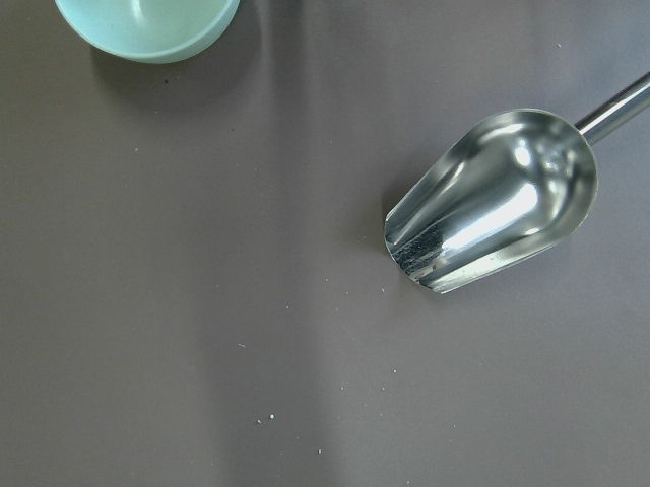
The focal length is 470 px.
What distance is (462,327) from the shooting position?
358 mm

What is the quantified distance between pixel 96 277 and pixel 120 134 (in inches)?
4.55

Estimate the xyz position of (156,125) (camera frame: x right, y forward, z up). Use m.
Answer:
(-0.133, 0.370, 0.092)

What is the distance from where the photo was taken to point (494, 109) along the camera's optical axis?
35.4cm

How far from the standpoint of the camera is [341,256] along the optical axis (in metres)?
0.36

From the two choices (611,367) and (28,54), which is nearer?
(611,367)

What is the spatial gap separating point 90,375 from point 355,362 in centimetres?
21.3

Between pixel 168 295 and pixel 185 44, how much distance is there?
18.7cm

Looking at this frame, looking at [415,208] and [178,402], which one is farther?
[178,402]

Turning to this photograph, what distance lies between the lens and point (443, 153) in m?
0.36

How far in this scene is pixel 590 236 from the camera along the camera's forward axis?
35.0cm

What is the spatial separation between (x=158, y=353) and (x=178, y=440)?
7.1 cm

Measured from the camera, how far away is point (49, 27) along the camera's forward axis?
374 millimetres

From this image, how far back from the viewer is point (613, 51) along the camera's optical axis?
0.35m

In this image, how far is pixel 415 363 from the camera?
1.182ft

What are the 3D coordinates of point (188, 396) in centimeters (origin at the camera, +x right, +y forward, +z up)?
(-10.9, 37.2, -12.2)

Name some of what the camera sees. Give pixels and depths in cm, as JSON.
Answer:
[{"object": "metal scoop", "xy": [493, 197], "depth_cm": 32.9}]
